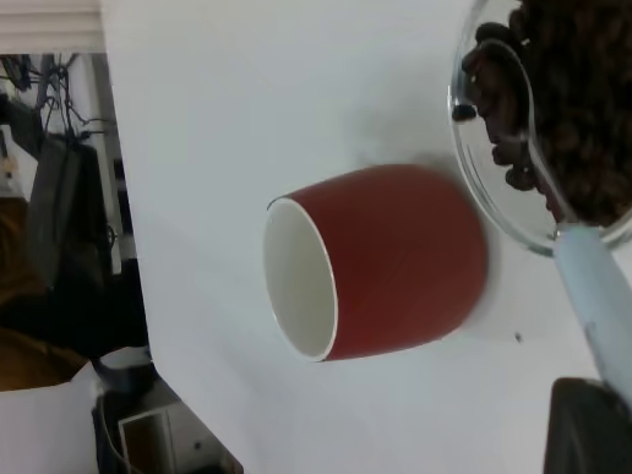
1. camera to the blue spoon at 626,347 distance pls
(in cm) No need to be exact. Leave out the unit.
12
2. dist the red cup at 381,261 to the blue spoon at 626,347 (cm)? No need to be exact. Leave out the unit.
21
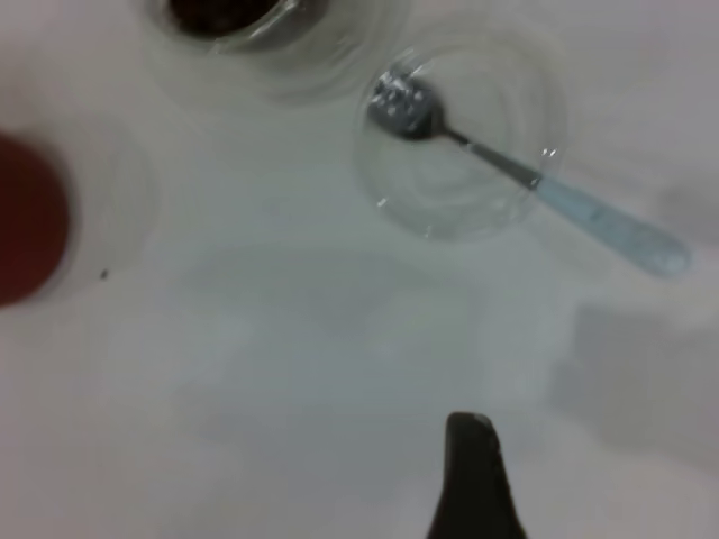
3. camera to the point at 685,510 distance pls
(in cm) No need to be exact. Leave out the unit.
27
4. dist the point at 149,346 to the spoon at 528,181 (cm)? No need to be exact. Leave out the unit.
21
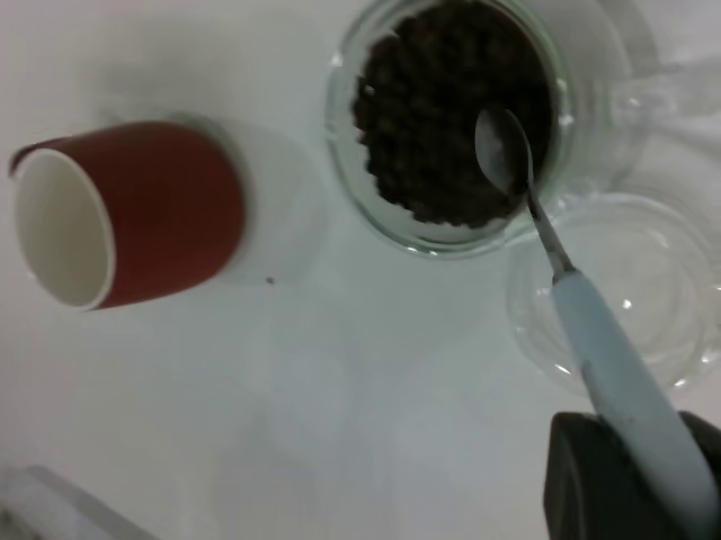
5. camera to the point at 188,379 distance pls
(in cm) No need to be exact. Leave out the unit.
45
6. dist the point at 61,248 to the blue spoon at 608,349 (cm)? No need to be exact. Leave out the unit.
31
